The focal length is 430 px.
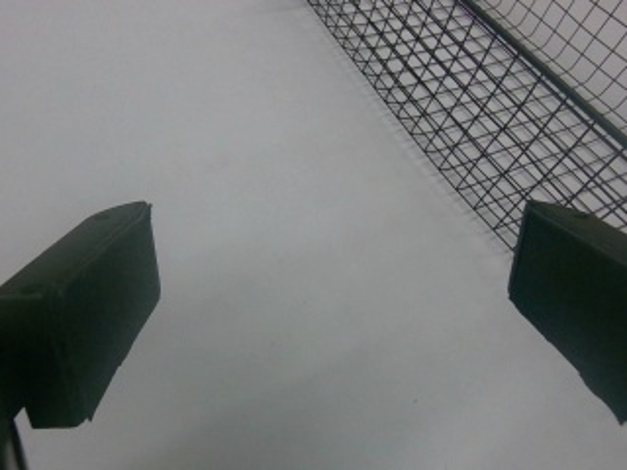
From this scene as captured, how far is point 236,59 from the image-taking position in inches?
10.18

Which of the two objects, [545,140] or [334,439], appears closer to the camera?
[334,439]

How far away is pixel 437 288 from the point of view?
19.0 cm

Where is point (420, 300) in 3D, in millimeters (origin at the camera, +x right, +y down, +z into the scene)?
(46, 29, 186)

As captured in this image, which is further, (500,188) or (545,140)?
(545,140)

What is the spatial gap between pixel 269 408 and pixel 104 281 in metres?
0.098

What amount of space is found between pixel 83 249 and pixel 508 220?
7.89 inches

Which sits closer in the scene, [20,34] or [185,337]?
[185,337]

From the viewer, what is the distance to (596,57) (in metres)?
0.310

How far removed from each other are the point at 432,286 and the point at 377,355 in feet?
0.139

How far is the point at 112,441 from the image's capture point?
0.141m

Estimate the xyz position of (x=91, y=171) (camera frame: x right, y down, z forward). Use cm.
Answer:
(-10.5, -3.0, 19.9)

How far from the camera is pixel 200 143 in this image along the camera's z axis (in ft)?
0.714

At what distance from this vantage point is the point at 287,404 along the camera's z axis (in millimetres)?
155

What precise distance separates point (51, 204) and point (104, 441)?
0.346 ft

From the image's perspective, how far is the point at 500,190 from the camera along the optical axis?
0.228 m

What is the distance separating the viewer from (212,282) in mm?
177
